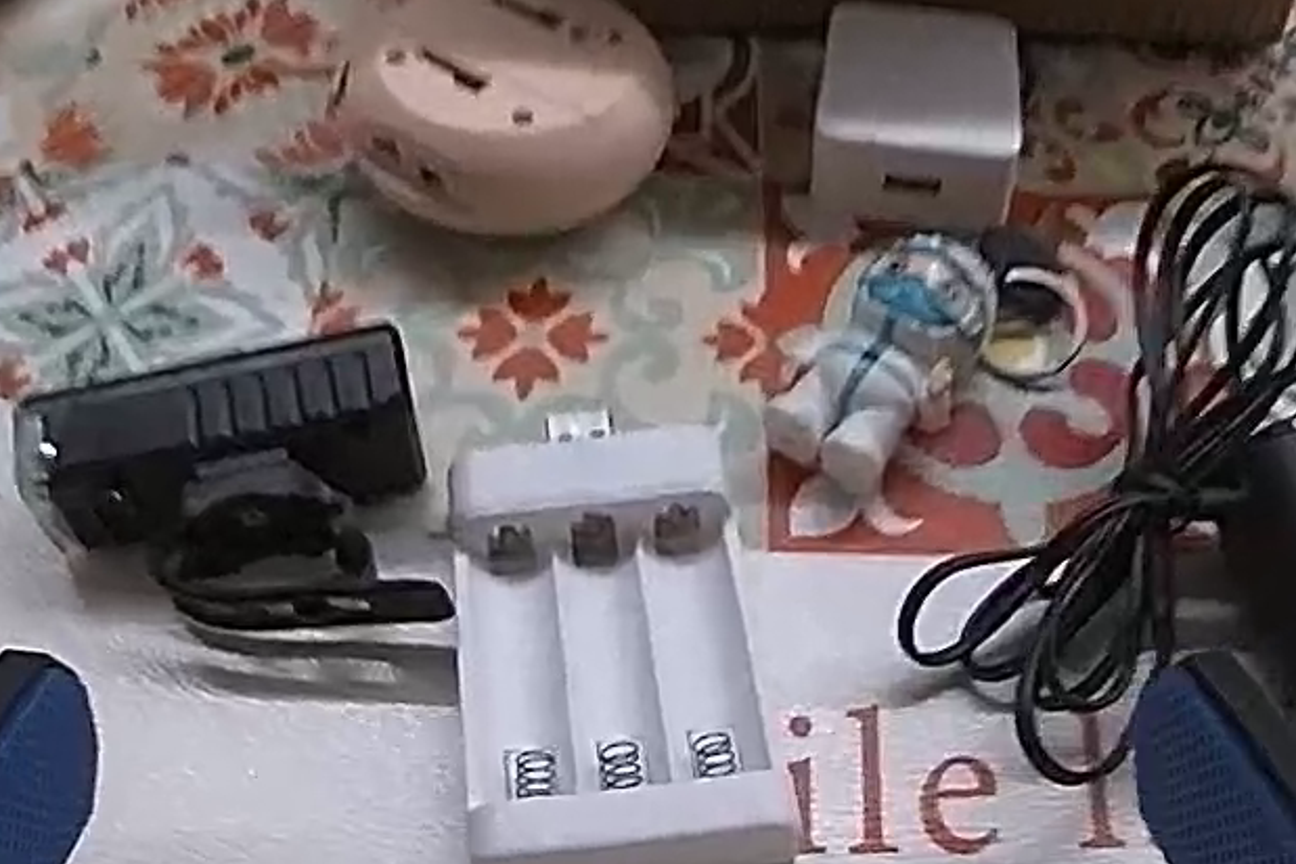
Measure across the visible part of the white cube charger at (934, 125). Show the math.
Real size ≈ 4.5 cm
Endpoints: (812, 116), (1023, 133)
Size in the image = √((1023 − 812)² + (133 − 116)²) = 212 px
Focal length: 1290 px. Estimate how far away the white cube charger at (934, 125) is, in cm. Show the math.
Depth = focal length × real size ÷ size in the image = 1290 × 4.5 ÷ 212 = 27.4 cm
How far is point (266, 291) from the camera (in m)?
0.261
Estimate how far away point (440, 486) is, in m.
0.224
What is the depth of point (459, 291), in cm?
25.9
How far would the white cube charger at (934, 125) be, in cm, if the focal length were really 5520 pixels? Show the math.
Depth = focal length × real size ÷ size in the image = 5520 × 4.5 ÷ 212 = 117.2 cm
